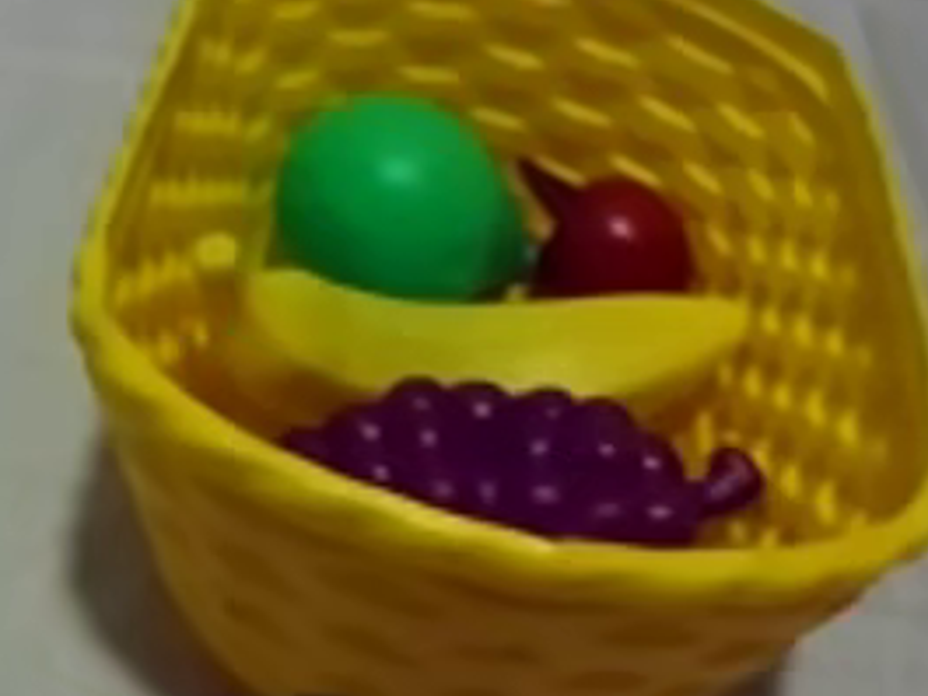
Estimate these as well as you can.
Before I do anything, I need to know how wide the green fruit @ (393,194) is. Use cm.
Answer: ~6.6 cm.
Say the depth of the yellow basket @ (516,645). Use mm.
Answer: ~248 mm.
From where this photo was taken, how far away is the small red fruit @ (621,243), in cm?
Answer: ~38.5 cm.
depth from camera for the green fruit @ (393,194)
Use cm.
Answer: ~36.0 cm.
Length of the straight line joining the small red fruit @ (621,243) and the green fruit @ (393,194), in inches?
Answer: ~2.8 in.
